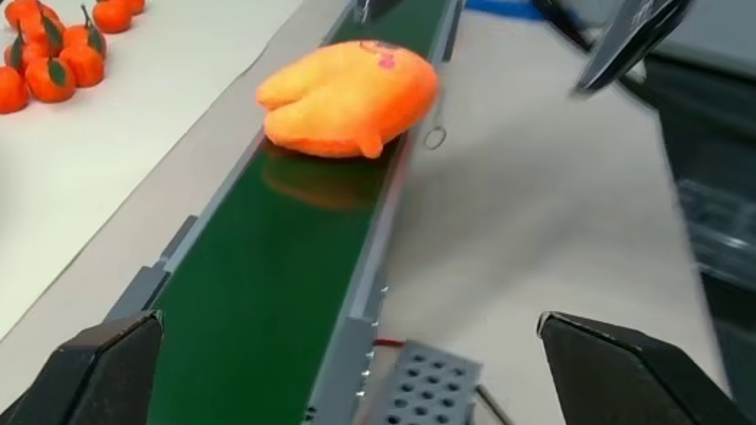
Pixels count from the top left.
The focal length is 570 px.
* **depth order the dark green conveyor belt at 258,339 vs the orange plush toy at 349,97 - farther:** the orange plush toy
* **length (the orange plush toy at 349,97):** 3.8 inches
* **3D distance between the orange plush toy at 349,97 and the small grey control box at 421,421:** 6.5 inches
